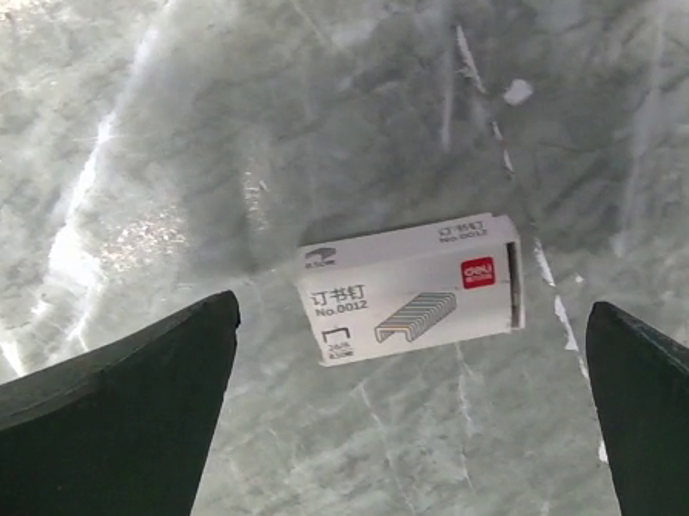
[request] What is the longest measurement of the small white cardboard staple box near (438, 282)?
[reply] 5.6 cm
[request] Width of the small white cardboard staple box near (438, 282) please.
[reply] 3.2 cm
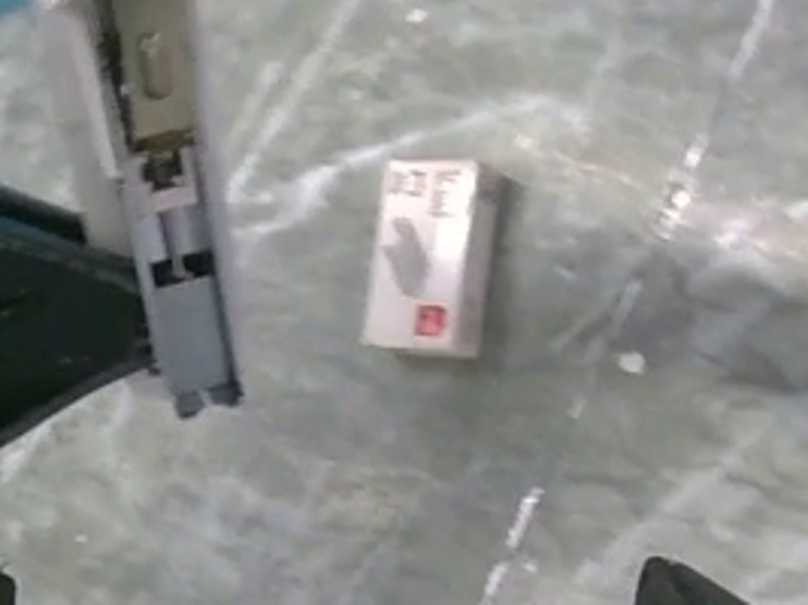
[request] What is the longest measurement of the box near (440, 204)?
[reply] 5.5 cm
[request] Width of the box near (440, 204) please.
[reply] 3.3 cm
